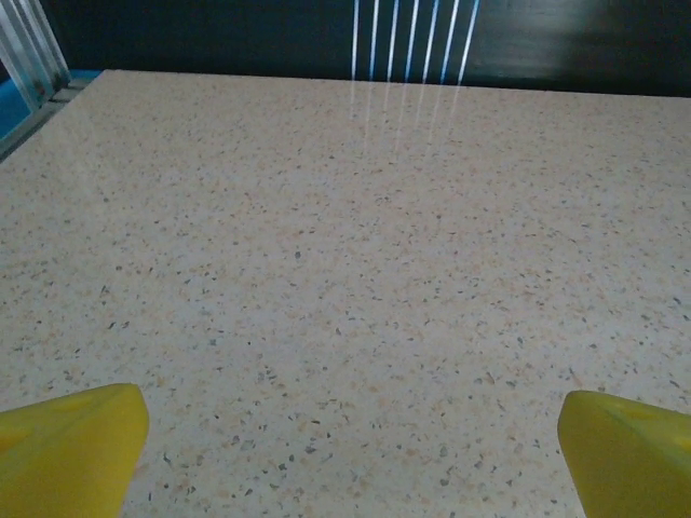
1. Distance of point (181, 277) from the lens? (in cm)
22.7cm
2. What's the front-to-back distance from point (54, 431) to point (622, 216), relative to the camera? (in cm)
20.9cm
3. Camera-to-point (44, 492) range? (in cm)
6.6cm
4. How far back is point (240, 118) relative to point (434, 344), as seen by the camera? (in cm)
14.9cm
